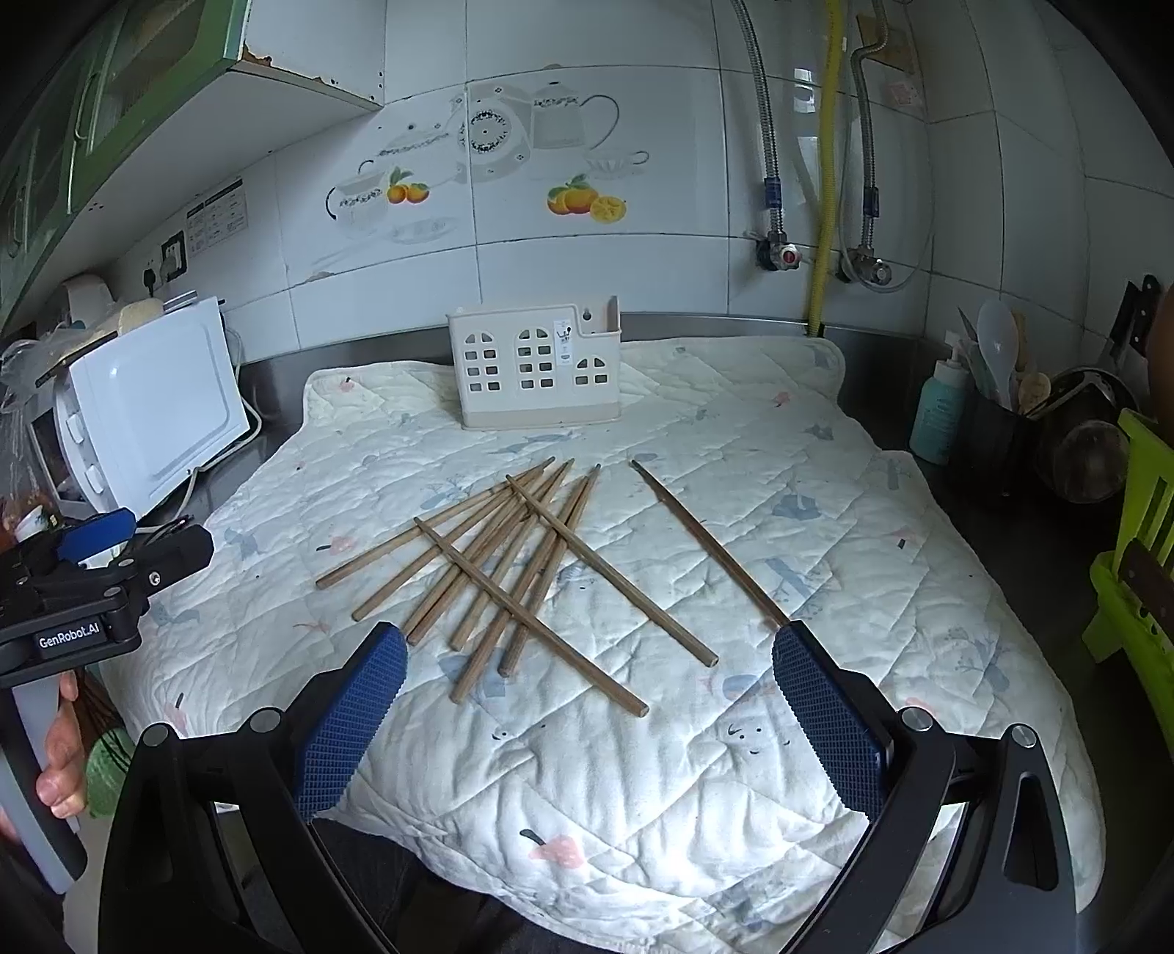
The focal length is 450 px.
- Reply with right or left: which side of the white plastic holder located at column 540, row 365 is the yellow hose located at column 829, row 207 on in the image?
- right
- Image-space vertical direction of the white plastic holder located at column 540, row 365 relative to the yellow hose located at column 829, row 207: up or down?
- down
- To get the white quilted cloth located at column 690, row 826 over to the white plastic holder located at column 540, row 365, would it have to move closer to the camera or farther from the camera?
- farther
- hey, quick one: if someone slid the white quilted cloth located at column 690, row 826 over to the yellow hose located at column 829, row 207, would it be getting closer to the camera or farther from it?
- farther
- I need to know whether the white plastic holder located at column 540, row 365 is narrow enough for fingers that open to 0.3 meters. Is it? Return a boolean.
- true
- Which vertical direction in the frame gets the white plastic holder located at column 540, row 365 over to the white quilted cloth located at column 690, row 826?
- down
